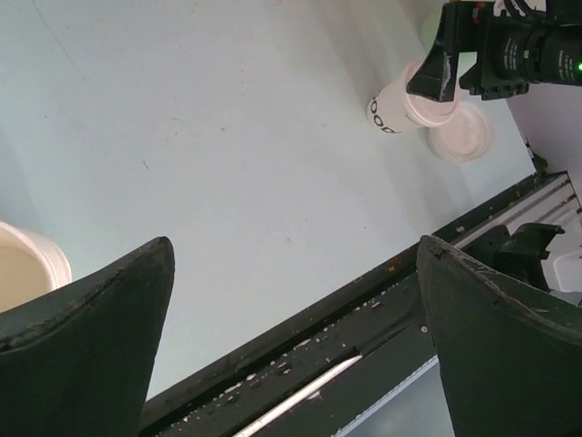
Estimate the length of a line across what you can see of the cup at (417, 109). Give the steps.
True span: about 7.9 cm
Opposite edges: (391, 83), (435, 127)
Apparent span = sqrt((435 - 391)^2 + (127 - 83)^2) = 62 px
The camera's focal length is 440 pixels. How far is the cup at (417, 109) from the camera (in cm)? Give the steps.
Depth = focal length * true span / apparent span = 440 * 7.9 / 62 = 56.1 cm
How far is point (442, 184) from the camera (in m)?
0.692
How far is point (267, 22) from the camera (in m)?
0.609
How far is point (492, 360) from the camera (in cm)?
9.2
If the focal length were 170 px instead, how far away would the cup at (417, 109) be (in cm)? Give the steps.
Depth = focal length * true span / apparent span = 170 * 7.9 / 62 = 21.7 cm
